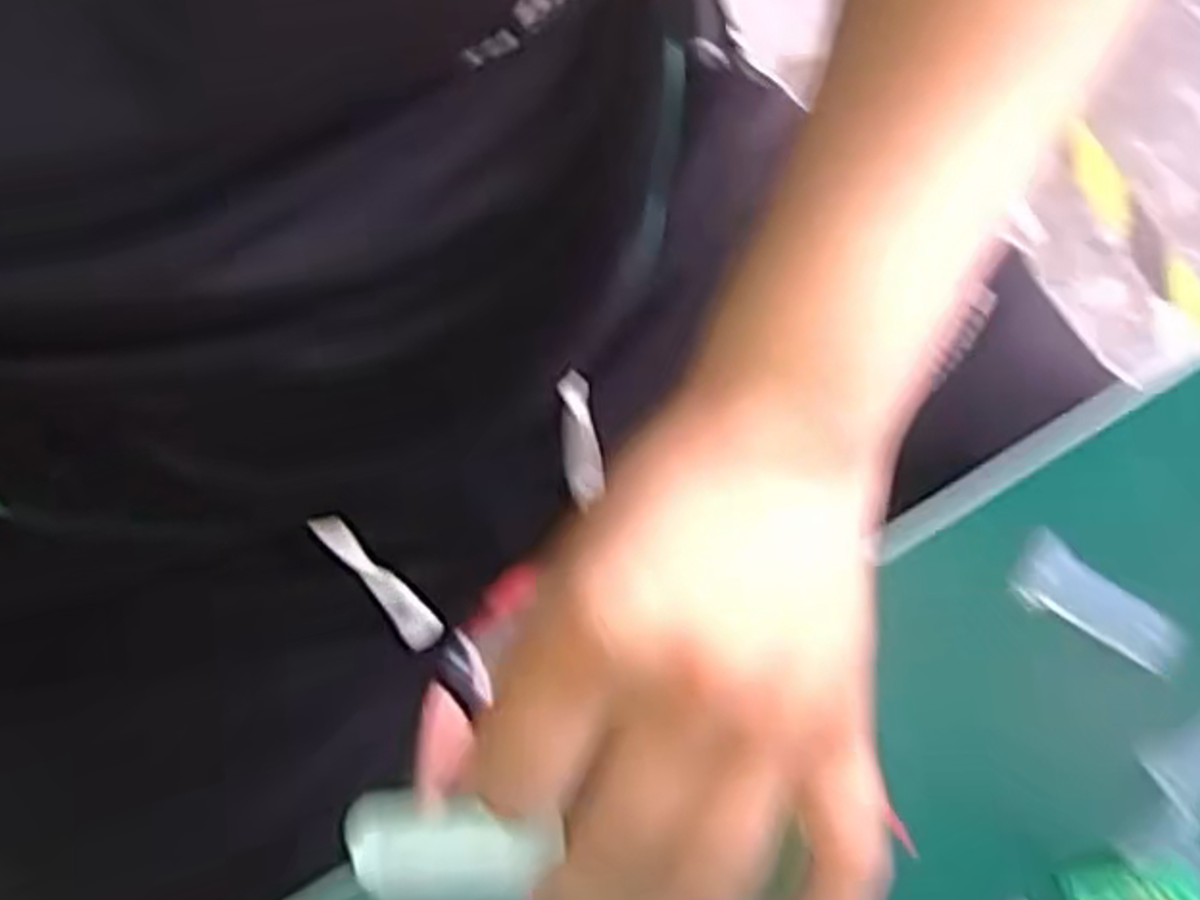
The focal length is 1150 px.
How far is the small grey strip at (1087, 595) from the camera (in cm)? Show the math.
Endpoints: (1022, 556), (1175, 668)
Actual size ≈ 5.8 cm
Apparent size = √((1175 - 1022)² + (668 - 556)²) = 190 px
Distance from the camera = focal length × actual size / apparent size = 1150 × 5.8 / 190 = 35.1 cm
